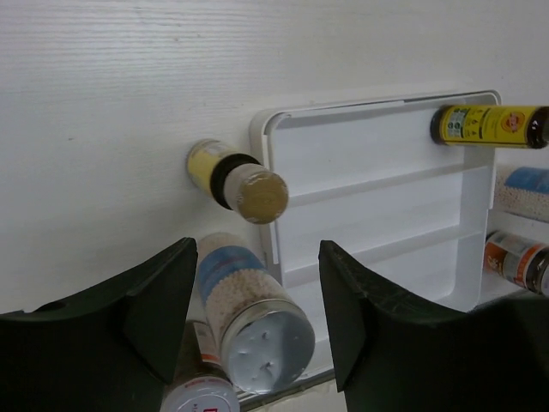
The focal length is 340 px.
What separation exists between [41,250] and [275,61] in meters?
0.259

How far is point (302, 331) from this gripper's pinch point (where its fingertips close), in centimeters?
8.0

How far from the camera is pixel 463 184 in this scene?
41.3cm

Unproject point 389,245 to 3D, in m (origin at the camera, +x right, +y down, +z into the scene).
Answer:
(0.144, 0.042, 0.396)

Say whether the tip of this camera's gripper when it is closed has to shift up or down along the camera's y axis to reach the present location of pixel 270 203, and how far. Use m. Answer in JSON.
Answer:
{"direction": "up", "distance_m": 0.019}

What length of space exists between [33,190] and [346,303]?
0.886 feet

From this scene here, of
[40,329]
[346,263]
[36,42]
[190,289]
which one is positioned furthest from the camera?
[36,42]

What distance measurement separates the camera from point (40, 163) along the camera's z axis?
26.1 cm

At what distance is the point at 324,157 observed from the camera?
0.337m

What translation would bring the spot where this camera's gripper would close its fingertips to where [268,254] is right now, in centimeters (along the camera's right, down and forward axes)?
(0.6, 2.7, 17.6)

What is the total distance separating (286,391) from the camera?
407 mm

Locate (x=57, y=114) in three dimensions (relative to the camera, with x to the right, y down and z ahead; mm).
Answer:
(-163, -73, 257)

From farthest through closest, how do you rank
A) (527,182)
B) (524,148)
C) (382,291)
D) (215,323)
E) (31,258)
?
(527,182)
(524,148)
(31,258)
(215,323)
(382,291)

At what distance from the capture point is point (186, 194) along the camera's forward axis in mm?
306

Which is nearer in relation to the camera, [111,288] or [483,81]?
[111,288]

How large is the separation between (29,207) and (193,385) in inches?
7.49

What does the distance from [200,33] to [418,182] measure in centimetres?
27.9

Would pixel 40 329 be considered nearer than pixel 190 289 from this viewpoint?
Yes

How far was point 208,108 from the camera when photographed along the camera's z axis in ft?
0.966

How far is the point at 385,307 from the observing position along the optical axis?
0.074 m

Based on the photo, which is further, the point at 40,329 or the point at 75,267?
the point at 75,267

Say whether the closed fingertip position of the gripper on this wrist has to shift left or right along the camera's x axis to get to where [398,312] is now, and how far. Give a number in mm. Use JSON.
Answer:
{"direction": "right", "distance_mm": 33}

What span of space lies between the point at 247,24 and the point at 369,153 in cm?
17.3

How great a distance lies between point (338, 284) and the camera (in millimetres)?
107

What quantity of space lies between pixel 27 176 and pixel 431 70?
0.401 m

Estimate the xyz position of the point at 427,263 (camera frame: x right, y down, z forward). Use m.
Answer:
(0.203, 0.070, 0.427)

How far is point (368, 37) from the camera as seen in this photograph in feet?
1.082
